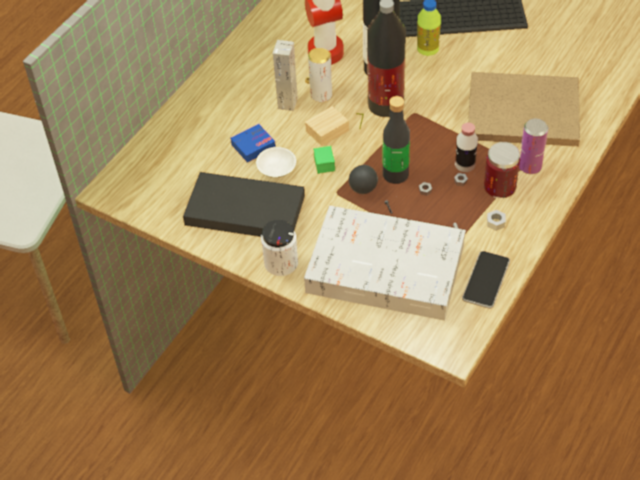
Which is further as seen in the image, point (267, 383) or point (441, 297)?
point (267, 383)

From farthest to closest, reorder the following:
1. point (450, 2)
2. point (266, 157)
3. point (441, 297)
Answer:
point (450, 2) → point (266, 157) → point (441, 297)

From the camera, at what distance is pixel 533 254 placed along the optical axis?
2587mm

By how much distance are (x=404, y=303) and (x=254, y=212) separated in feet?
1.342

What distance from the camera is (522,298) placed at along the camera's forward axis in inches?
138.75

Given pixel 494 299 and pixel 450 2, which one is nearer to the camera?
pixel 494 299

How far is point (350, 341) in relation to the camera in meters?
3.452

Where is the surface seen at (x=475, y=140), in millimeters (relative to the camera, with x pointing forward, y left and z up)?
(2681, -347, 222)

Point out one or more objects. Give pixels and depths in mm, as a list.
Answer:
- bowl [276,162]: 2781 mm

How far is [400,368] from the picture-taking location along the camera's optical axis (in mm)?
3387

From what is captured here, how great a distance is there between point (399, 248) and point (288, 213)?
26.8 cm

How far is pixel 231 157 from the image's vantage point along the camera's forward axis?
9.192 ft

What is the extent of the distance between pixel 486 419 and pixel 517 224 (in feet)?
2.691

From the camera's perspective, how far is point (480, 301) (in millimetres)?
2503

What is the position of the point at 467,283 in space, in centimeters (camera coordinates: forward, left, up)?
(253.5, -31.1, -9.2)

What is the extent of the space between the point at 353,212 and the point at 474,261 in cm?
28.1

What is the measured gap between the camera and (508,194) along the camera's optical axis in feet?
8.777

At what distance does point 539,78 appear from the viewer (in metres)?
2.892
